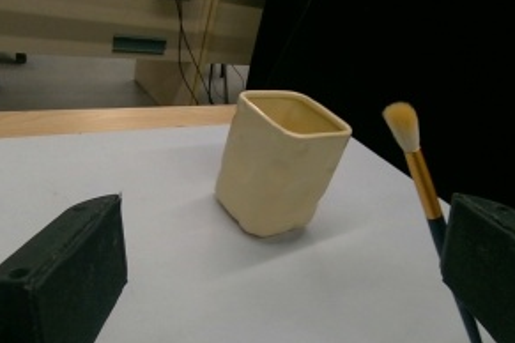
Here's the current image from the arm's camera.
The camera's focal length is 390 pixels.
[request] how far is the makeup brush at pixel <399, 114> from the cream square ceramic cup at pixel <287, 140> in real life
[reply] Measured in 3D, the distance from the cream square ceramic cup at pixel <287, 140> to the makeup brush at pixel <399, 114> is 0.134 m.
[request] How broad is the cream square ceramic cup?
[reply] The real-world width of the cream square ceramic cup is close to 0.094 m.
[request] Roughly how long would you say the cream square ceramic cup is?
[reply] The longest visible dimension of the cream square ceramic cup is 0.139 m.
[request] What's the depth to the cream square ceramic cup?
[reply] From where the picture was taken, the cream square ceramic cup is about 0.286 m away.
